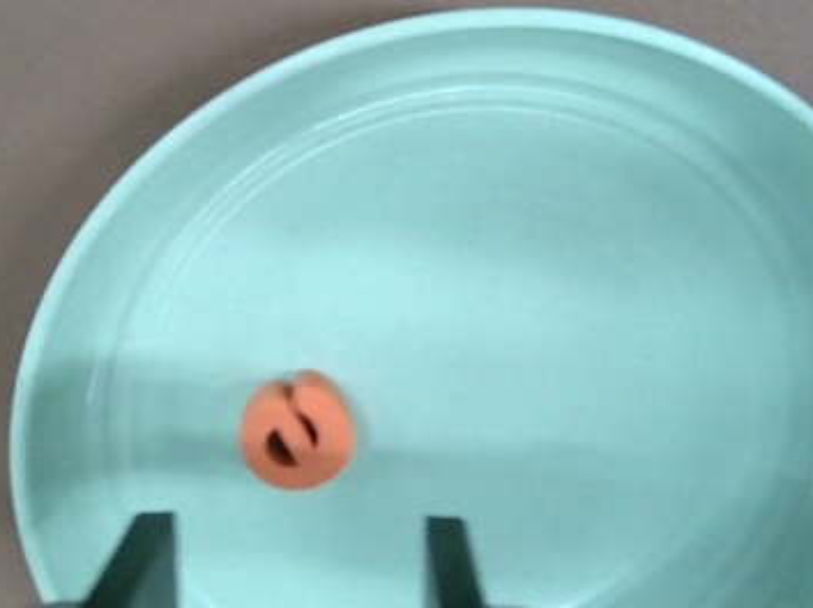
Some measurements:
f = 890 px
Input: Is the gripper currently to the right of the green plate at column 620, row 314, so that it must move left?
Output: nope
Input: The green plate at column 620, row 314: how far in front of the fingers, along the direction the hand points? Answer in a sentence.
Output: The forward offset of the green plate at column 620, row 314 from the gripper's fingertips along the gripper's axis is 0.041 metres.
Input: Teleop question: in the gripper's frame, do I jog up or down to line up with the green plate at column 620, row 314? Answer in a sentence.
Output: In the gripper's frame, pointing straight at the green plate at column 620, row 314 requires the gripper to move up.
